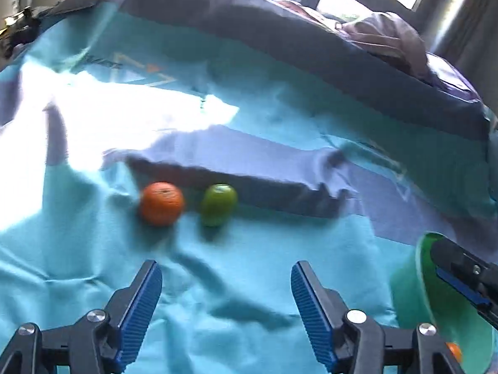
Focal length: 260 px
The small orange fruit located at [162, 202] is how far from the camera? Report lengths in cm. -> ~22.3 cm
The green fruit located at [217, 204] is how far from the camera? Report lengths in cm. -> ~24.9 cm
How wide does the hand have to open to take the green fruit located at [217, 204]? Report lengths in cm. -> ~3.6 cm
